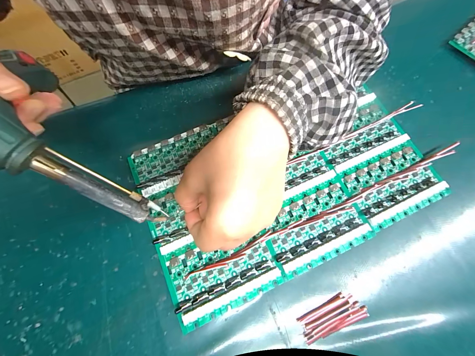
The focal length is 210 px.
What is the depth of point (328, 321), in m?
0.183
